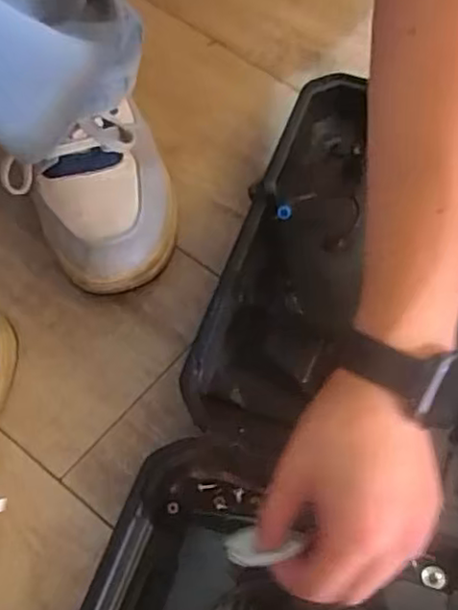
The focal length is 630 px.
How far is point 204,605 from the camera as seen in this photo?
0.36 metres

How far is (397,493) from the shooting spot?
30.2 cm

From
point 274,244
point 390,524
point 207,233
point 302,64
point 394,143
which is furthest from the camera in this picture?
point 302,64

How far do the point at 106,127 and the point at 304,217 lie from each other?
16.4cm

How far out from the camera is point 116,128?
51.2 centimetres

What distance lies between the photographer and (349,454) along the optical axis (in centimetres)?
30.6

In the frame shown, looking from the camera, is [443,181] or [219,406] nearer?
[443,181]

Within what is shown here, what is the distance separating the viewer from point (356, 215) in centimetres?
46.9

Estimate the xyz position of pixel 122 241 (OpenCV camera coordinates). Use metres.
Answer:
(-0.077, -0.044, 0.485)

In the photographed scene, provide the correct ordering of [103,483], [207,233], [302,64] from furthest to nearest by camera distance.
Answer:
[302,64], [207,233], [103,483]

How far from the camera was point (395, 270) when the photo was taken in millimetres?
316

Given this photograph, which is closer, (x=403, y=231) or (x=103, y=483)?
(x=403, y=231)

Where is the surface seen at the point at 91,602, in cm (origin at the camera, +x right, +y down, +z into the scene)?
(-8.1, 17.3, 35.2)

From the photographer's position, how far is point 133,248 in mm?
485

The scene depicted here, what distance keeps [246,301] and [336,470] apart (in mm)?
201

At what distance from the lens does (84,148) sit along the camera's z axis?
50.3cm

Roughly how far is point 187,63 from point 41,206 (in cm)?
22.7

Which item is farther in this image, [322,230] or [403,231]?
[322,230]

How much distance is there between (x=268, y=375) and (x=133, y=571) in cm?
16.4

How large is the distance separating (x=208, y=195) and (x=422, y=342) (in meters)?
0.30

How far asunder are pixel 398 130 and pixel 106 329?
0.887ft

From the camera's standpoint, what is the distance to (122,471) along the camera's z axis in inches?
17.37

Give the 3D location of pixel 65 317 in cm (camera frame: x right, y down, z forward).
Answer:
(-12.6, 1.2, 50.6)
